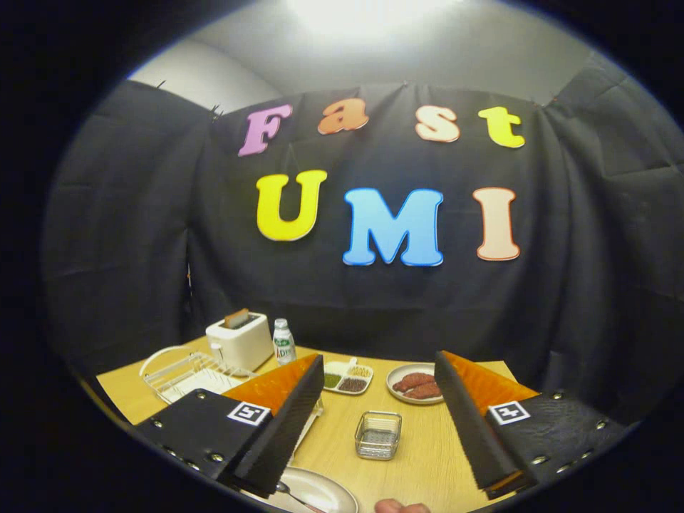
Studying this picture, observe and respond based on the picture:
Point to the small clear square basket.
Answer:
(378, 434)

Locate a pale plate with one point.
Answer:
(324, 491)

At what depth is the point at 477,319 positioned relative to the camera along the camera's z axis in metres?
0.694

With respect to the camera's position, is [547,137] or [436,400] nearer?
[436,400]

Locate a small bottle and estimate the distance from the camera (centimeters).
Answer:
(283, 341), 58.8 centimeters

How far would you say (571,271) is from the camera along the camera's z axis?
1.722 ft

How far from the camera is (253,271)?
91.0 cm

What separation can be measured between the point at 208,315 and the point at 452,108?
5.018ft

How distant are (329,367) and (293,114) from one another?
1196 mm

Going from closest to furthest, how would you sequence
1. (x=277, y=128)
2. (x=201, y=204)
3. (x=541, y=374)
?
(x=541, y=374), (x=277, y=128), (x=201, y=204)

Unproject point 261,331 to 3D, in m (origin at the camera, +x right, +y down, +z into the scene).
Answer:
(-0.262, 0.261, 0.667)

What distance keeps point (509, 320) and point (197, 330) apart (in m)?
1.412

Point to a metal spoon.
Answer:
[286,489]

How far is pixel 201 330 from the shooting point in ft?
3.210

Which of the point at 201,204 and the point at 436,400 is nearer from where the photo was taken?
the point at 436,400

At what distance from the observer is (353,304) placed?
81.0 cm

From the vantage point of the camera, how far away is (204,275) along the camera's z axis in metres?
0.967

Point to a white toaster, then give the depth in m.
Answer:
(240,340), 0.559 m

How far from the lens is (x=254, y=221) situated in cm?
91.1

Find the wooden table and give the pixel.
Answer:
(420, 456)

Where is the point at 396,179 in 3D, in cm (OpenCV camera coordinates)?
(18.4, -32.0, 77.8)

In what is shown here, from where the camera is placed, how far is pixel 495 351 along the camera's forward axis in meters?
0.667

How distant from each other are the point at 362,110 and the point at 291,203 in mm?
553
